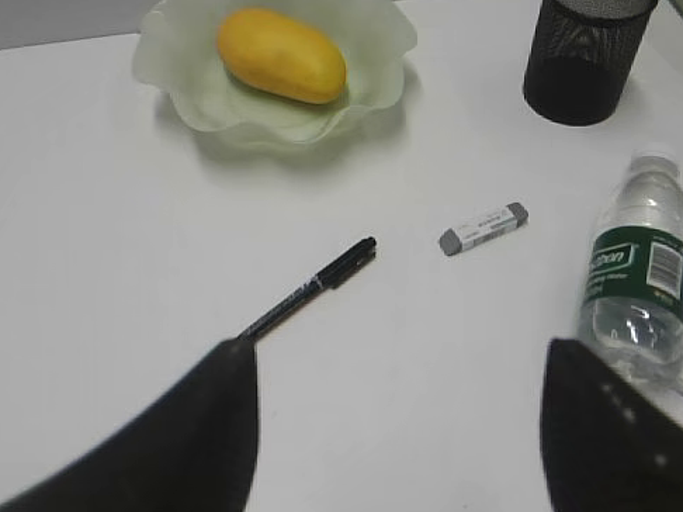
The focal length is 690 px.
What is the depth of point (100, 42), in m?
0.627
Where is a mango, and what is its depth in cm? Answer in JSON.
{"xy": [269, 51], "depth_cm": 54.0}
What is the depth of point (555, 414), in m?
0.110
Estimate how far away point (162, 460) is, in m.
0.080
